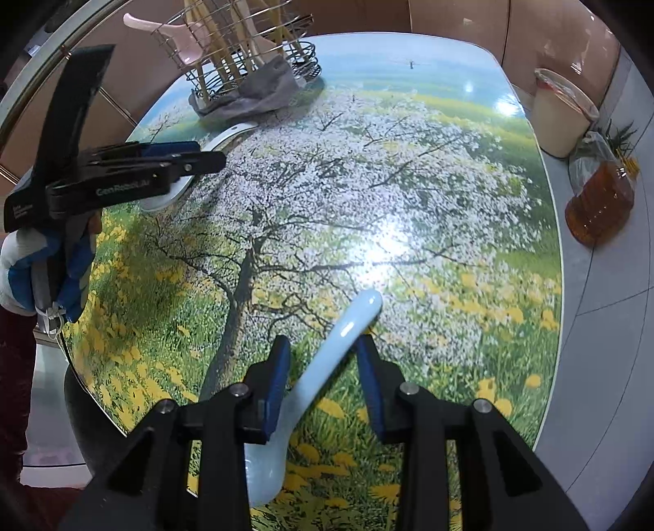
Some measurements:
Of the spot at pixel 472,362 and the spot at pixel 233,404, the lower depth value goes to the spot at pixel 233,404.
The depth of the spot at pixel 446,162 is 146 millimetres.
The range from the camera to the spot at pixel 410,245 is 136 millimetres.
Straight-line distance, the spot at pixel 233,151 to the spot at pixel 446,162: 178 millimetres.
The depth of the spot at pixel 233,151 is 197 millimetres.
The camera is separated from the spot at pixel 319,183 by 162 millimetres.
The camera's distance to the spot at pixel 525,241 comes out to 118 millimetres.
